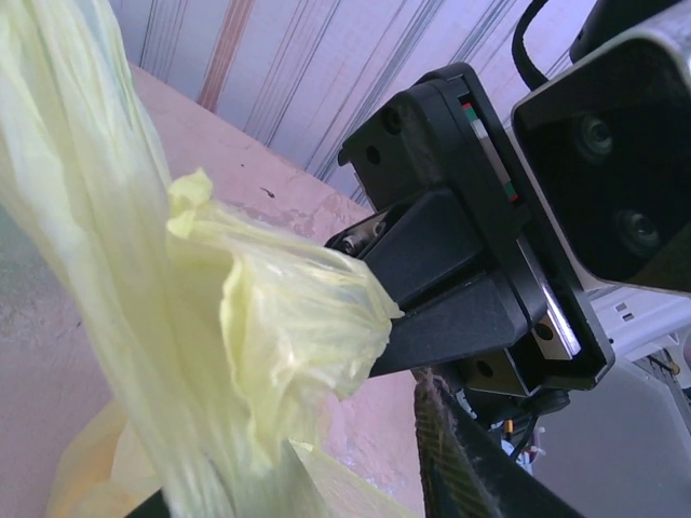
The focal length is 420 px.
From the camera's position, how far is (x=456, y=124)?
4.23 inches

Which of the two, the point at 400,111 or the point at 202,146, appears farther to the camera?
the point at 202,146

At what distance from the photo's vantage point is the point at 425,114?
4.11 inches

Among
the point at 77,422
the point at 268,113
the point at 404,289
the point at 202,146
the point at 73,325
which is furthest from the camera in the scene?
the point at 268,113

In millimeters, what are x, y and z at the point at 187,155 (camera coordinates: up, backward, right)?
(131, -545, -200)

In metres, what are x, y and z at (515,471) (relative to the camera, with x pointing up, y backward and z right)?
(-0.031, -0.060, 0.025)

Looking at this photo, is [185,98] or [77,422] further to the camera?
[185,98]

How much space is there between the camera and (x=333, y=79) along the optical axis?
2.056 ft

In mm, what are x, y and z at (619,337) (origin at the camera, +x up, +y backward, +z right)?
(-73, -375, 250)

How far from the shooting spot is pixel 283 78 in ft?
2.10

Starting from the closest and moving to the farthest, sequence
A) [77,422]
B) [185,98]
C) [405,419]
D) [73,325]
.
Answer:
1. [77,422]
2. [73,325]
3. [405,419]
4. [185,98]

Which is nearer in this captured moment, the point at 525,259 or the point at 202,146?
the point at 525,259

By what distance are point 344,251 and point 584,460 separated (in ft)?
1.99

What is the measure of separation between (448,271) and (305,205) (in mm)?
514

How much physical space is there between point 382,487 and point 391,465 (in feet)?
0.08

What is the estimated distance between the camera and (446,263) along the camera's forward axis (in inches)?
4.09

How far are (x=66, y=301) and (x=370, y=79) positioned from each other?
484 millimetres

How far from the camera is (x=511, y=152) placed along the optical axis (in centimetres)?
11.4

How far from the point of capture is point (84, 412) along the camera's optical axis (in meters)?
0.31

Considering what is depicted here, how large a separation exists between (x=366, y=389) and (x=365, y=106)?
41.6cm

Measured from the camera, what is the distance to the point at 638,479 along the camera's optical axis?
599 mm

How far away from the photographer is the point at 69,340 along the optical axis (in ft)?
1.11
